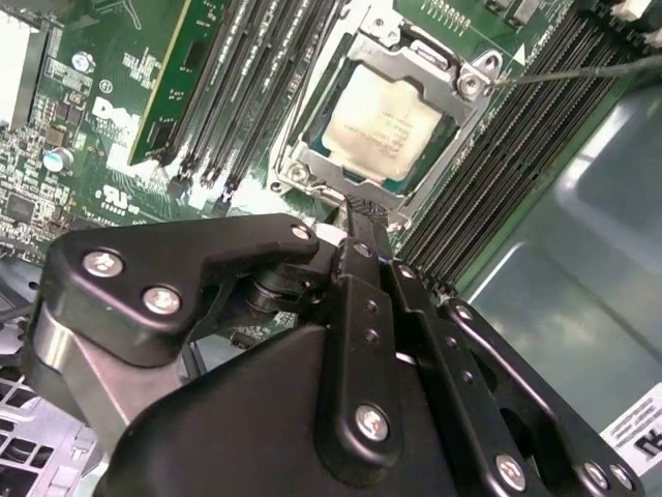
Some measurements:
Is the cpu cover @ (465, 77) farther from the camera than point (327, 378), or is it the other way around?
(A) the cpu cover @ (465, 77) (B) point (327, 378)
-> A
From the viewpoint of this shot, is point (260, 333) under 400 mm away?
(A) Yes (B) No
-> A
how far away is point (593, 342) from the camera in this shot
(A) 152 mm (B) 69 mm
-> A
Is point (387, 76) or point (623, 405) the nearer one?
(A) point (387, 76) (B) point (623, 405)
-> B
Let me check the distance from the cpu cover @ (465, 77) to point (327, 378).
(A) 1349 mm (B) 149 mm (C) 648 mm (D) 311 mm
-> B
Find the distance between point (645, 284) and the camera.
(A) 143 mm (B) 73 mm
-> A
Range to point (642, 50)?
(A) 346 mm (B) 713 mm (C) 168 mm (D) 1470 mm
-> C
